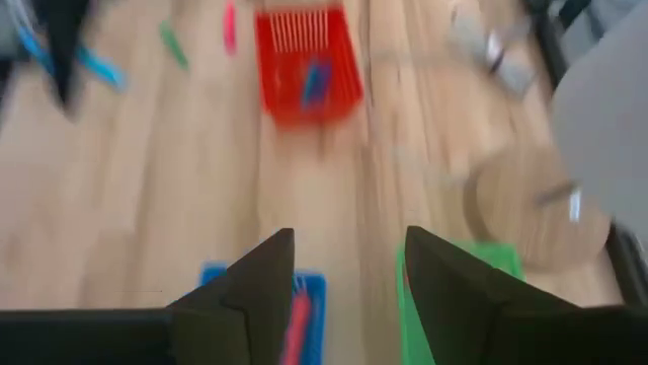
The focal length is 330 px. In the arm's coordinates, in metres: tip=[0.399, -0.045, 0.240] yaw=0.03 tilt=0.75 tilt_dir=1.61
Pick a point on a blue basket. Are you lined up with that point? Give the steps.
Blue basket: at (318, 314)
Where the gripper would land if it went straight down: (333, 294)
Offset right in the image ≈ -0.015 m
Offset up in the image ≈ -0.021 m
Image right, in the arm's axes = (cos(yaw), sin(yaw)) = (cos(0.03), sin(0.03)) = (1.000, 0.030)
Image up, in the arm's axes = (-sin(yaw), cos(yaw)) = (-0.030, 1.000)
Move = offset right × image right + offset up × image up = -0.015 × (1.000, 0.030) + (-0.021) × (-0.030, 1.000) = (-0.014, -0.021) m
Target = tip + move = (0.399, -0.045) + (-0.014, -0.021) = (0.385, -0.066) m
Distance to move = √((-0.014)² + (-0.021)²) = 0.025 m
Lined up (within 0.02 m)? 0.025 ≥ 0.02, so no
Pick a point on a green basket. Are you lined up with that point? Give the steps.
Green basket: at (498, 254)
Where the gripper would land if it went straight down: (333, 294)
Offset right in the image ≈ 0.157 m
Offset up in the image ≈ 0.032 m
Image right, in the arm's axes = (cos(yaw), sin(yaw)) = (cos(0.03), sin(0.03)) = (1.000, 0.030)
Image up, in the arm's axes = (-sin(yaw), cos(yaw)) = (-0.030, 1.000)
Move = offset right × image right + offset up × image up = 0.157 × (1.000, 0.030) + 0.032 × (-0.030, 1.000) = (0.156, 0.037) m
Target = tip + move = (0.399, -0.045) + (0.156, 0.037) = (0.555, -0.008) m
Distance to move = √(0.156² + 0.037²) = 0.160 m
Lined up (within 0.02 m)? 0.160 ≥ 0.02, so no
